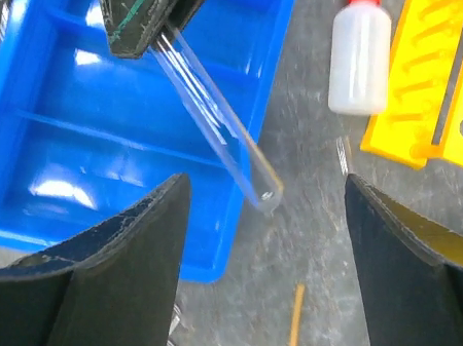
Which is nearer to the fingertips of the gripper, the yellow test-tube rack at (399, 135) or the blue divided bin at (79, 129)?
(A) the blue divided bin
(B) the yellow test-tube rack
(A)
